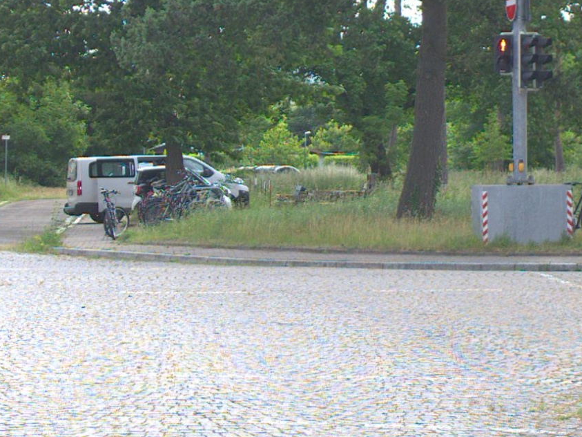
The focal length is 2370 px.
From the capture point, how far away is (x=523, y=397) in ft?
52.3

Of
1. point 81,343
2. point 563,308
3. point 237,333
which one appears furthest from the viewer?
point 563,308

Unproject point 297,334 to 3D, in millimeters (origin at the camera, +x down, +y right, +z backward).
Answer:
(1024, 61, -21136)

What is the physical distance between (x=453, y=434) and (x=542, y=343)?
659 centimetres

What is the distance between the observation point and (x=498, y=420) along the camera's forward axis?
14.6 m

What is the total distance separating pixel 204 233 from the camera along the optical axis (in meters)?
43.7

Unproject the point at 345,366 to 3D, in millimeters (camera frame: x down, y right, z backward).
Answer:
(1110, 413, -17954)

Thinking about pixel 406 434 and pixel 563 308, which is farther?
pixel 563 308

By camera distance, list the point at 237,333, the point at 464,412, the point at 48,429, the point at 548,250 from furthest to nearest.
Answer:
the point at 548,250 > the point at 237,333 > the point at 464,412 > the point at 48,429

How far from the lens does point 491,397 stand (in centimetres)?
1589

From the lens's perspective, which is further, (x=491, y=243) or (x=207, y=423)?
(x=491, y=243)

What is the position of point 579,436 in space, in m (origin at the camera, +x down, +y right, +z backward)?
(1.27, 1.70, -14.00)

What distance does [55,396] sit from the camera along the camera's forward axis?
50.9 feet

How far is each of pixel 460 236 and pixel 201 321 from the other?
1599 cm

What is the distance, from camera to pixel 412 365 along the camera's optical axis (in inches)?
711

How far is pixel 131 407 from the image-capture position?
14822 millimetres

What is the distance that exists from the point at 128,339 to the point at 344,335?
6.53 ft

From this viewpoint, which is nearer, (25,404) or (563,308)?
(25,404)

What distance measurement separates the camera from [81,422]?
1408 centimetres

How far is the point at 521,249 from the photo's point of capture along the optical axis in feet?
122

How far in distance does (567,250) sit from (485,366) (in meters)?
18.9

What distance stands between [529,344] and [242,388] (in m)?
4.67

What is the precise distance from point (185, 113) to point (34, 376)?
40339 mm
